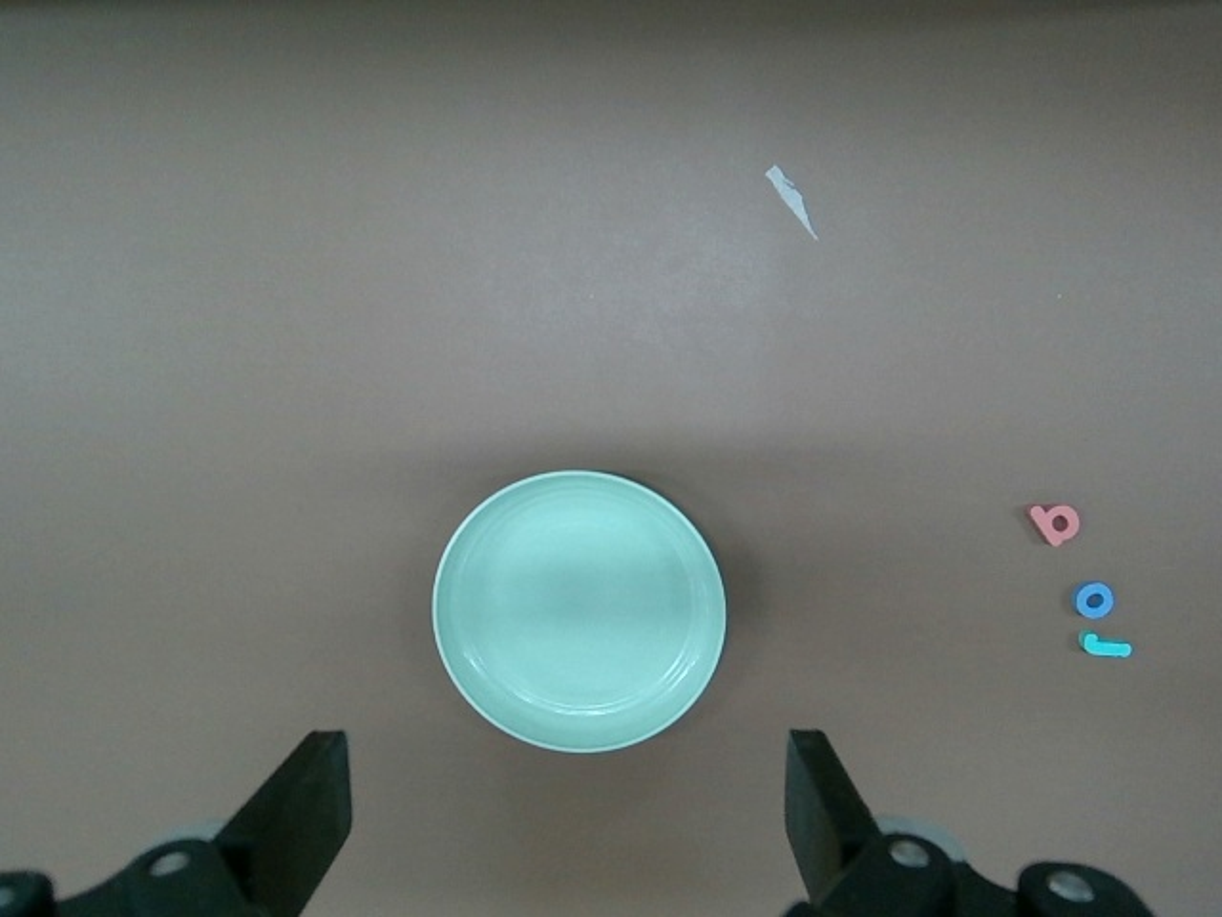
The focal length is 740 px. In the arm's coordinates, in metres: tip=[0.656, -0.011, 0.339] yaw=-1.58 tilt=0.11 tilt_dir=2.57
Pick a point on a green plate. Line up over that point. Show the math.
Green plate: at (579, 597)
Where the gripper would land: (630, 466)
Offset right in the picture ≈ -0.038 m
Offset up in the picture ≈ -0.091 m
Picture right, in the arm's axes = (cos(yaw), sin(yaw)) = (cos(-1.58), sin(-1.58)) = (-0.009, -1.000)
Picture up, in the arm's axes = (-sin(yaw), cos(yaw)) = (1.000, -0.009)
Move = offset right * picture right + offset up * picture up = -0.038 * (-0.009, -1.000) + (-0.091) * (1.000, -0.009) = (-0.091, 0.039) m
New position = tip + move = (0.656, -0.011) + (-0.091, 0.039) = (0.565, 0.028) m
Length of the move = sqrt((-0.091)^2 + 0.039^2) = 0.099 m
Lined up before moving (within 0.02 m)? 0.099 >= 0.02, so no
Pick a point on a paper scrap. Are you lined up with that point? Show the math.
Paper scrap: at (791, 195)
Where the gripper would land: (630, 466)
Offset right in the picture ≈ 0.107 m
Offset up in the picture ≈ 0.176 m
Picture right, in the arm's axes = (cos(yaw), sin(yaw)) = (cos(-1.58), sin(-1.58)) = (-0.009, -1.000)
Picture up, in the arm's axes = (-sin(yaw), cos(yaw)) = (1.000, -0.009)
Move = offset right * picture right + offset up * picture up = 0.107 * (-0.009, -1.000) + 0.176 * (1.000, -0.009) = (0.175, -0.109) m
New position = tip + move = (0.656, -0.011) + (0.175, -0.109) = (0.831, -0.120) m
Length of the move = sqrt(0.175^2 + (-0.109)^2) = 0.206 m
Lined up (within 0.02 m)? 0.206 >= 0.02, so no
